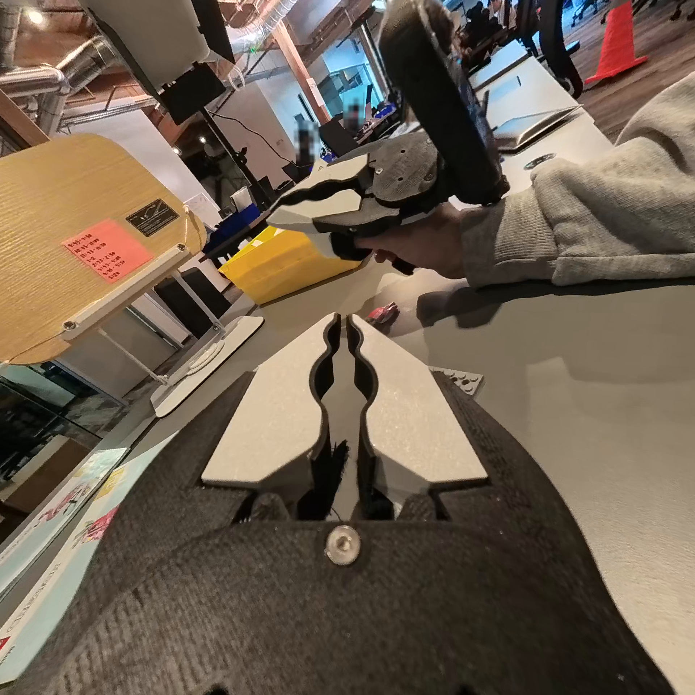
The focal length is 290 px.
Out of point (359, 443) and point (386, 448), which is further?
point (359, 443)

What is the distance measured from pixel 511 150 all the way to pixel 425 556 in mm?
647

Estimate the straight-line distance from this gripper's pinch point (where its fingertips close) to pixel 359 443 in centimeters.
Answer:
9.0

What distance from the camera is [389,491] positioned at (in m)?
0.072

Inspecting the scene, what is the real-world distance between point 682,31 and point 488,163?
4.233 m

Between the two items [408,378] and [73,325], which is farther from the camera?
[73,325]

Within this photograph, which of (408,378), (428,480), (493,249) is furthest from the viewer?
(493,249)

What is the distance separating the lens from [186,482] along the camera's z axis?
0.209ft

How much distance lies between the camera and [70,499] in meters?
0.390

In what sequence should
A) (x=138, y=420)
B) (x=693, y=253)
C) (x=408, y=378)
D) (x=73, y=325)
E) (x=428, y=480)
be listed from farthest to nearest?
(x=138, y=420) → (x=73, y=325) → (x=693, y=253) → (x=408, y=378) → (x=428, y=480)

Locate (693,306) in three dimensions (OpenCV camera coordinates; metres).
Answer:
(0.177, -0.021, 0.149)

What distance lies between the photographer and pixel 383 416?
80 millimetres

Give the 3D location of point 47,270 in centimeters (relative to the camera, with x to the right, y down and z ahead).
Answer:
(-40.4, -10.3, 39.2)

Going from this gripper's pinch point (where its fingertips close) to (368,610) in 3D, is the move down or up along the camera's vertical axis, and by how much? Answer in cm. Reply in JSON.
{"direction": "down", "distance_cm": 5.4}

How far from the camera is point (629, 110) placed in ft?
6.207

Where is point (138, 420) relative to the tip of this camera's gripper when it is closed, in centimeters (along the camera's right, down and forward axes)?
(-35.3, 13.8, 34.0)

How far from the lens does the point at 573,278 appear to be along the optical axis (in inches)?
7.55

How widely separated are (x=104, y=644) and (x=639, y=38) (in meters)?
4.972

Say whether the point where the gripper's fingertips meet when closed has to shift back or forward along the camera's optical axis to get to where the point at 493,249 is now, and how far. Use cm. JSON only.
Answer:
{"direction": "forward", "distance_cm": 6.2}

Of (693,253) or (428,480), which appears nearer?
(428,480)

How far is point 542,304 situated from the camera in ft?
0.668

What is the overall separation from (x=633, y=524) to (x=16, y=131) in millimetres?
3539

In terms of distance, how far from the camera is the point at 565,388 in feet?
0.504

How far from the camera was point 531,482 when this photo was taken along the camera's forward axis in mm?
64

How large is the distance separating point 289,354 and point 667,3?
580.2cm

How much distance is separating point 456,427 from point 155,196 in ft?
2.001

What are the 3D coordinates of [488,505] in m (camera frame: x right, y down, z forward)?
(0.029, 0.033, 0.060)
